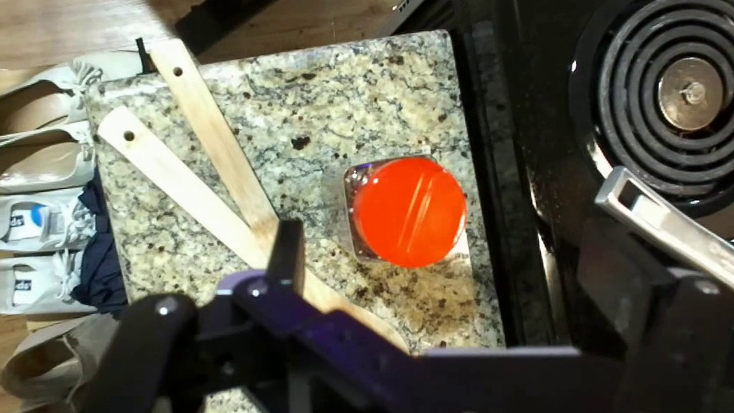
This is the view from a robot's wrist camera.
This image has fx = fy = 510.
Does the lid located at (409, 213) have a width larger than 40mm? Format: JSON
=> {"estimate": true}
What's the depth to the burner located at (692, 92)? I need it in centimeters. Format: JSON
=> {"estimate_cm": 37.3}
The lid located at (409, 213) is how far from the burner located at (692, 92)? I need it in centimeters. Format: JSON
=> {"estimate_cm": 26.3}
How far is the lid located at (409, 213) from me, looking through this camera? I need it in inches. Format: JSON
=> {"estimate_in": 10.0}
